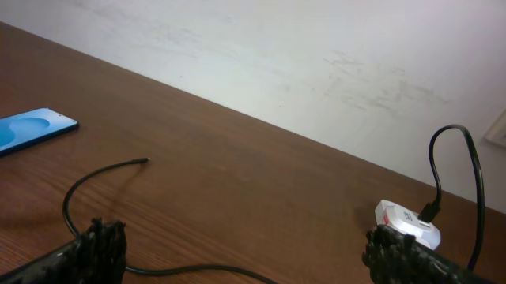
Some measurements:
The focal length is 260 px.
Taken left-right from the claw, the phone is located 32 centimeters left.
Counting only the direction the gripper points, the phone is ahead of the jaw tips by 27 centimeters.
